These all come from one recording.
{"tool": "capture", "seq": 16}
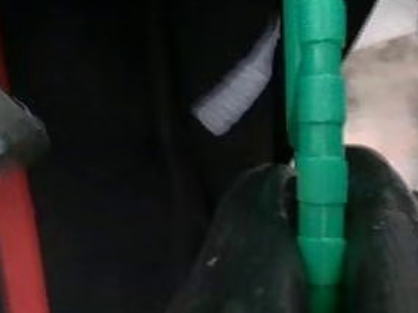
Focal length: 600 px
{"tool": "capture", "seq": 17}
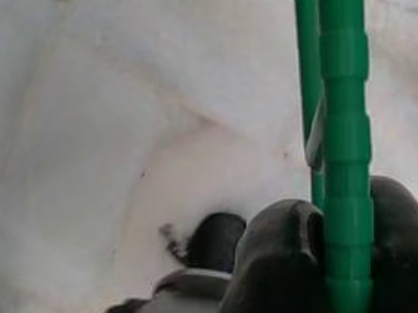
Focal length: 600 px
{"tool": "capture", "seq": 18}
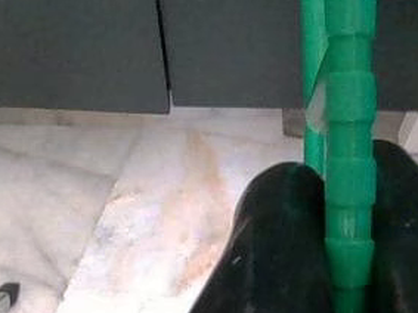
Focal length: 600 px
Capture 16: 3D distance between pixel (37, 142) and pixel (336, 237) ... 82 mm.
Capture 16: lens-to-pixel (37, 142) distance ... 132 mm.
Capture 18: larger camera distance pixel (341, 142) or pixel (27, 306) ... Pixel (27, 306).
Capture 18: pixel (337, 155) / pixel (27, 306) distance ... 856 mm.
